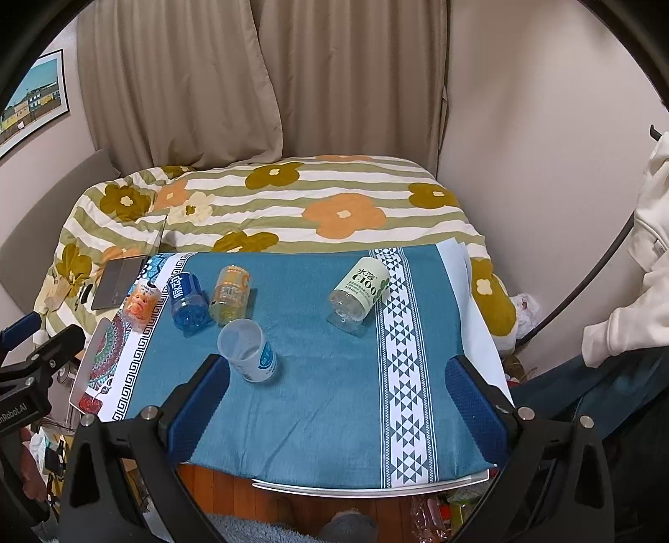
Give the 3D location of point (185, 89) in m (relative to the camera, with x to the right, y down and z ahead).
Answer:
(-0.852, -1.107, 0.945)

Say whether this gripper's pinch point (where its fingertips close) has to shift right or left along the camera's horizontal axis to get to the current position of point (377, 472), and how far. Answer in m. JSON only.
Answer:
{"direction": "right", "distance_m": 0.049}

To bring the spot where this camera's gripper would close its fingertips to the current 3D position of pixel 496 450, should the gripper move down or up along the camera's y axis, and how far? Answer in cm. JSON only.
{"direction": "down", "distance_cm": 1.9}

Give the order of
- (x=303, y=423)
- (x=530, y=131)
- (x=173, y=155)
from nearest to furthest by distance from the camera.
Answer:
1. (x=303, y=423)
2. (x=530, y=131)
3. (x=173, y=155)

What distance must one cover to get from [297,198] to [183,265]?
1.973 ft

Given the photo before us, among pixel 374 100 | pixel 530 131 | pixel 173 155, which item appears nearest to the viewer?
pixel 530 131

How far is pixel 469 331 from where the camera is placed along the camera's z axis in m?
0.321

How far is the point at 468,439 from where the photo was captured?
255 millimetres

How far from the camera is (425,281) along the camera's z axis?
44.3 centimetres

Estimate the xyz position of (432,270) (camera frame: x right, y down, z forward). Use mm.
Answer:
(185, -27, 461)

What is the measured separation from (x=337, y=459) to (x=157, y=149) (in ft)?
5.882

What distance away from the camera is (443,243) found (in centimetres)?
50.5

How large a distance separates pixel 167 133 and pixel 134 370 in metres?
1.492

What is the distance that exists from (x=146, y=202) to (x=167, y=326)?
111.3 centimetres

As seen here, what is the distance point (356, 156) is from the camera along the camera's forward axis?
1.277m

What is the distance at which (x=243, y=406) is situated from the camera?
30.2 cm

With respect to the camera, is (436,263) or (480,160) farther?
(480,160)

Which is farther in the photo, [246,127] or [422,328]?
[246,127]

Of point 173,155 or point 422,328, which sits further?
point 173,155

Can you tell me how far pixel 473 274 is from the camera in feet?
1.947

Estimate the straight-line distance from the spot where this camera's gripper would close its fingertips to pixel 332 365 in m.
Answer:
0.230

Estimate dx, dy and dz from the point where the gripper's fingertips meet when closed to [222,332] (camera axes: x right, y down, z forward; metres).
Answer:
(-0.142, 0.024, 0.167)

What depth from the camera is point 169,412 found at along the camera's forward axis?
0.207 ft

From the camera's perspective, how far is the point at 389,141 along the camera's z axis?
1.327 m

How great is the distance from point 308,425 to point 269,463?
2.88 inches

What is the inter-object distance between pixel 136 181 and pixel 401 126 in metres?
1.597

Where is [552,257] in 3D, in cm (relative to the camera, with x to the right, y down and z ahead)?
(67.6, -8.6, 58.4)
